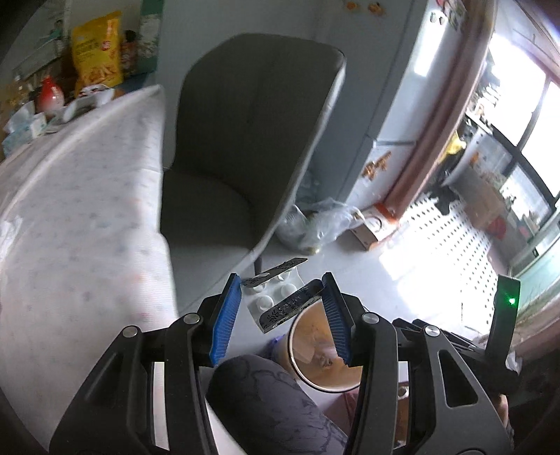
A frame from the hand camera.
Relative to the camera, the bin located at (325, 354) sits at a depth of 579 millimetres.
Relative to the camera, the empty blister pack located at (280, 298) sits at a depth of 127 millimetres.
Relative to the camera, the point at (327, 202) sits at a depth of 936 millimetres.
